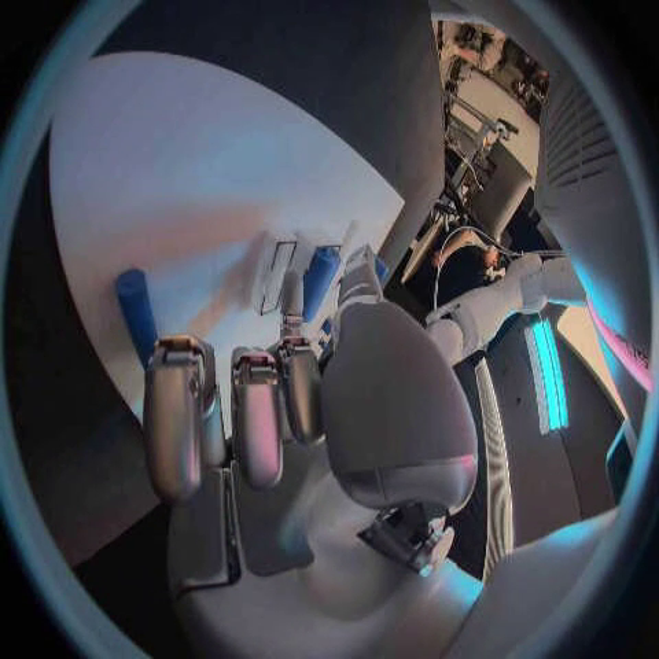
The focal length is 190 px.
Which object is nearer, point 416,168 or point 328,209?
point 328,209

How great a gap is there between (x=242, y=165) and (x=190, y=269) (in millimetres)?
50

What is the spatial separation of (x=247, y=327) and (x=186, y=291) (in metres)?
0.072

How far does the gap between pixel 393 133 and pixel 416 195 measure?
229 mm

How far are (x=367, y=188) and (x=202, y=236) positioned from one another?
0.161 metres

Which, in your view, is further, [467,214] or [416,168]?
[467,214]

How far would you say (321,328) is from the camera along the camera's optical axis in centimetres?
33.0

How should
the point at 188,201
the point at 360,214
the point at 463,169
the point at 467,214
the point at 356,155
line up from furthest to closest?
the point at 463,169
the point at 467,214
the point at 360,214
the point at 356,155
the point at 188,201

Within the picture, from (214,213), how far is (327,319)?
0.252 meters

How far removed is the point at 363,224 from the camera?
8.32 inches

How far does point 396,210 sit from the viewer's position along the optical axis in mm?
277

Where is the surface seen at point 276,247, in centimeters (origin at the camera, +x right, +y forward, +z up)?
(-3.4, 12.5, 4.7)

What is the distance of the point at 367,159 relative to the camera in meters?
0.137

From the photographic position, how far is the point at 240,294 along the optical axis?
0.125 meters

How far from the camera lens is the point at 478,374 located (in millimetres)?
2346

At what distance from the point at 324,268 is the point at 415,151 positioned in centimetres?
21.0

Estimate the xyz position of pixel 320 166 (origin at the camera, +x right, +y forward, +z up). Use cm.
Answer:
(-0.2, 10.7, 8.8)

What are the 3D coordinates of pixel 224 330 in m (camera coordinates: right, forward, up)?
(-0.077, 0.132, 0.000)

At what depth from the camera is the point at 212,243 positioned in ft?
0.274

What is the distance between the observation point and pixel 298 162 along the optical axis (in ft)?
0.304

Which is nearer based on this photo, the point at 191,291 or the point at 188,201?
the point at 188,201

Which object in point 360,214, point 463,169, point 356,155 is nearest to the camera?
point 356,155

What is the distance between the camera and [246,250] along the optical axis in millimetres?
106
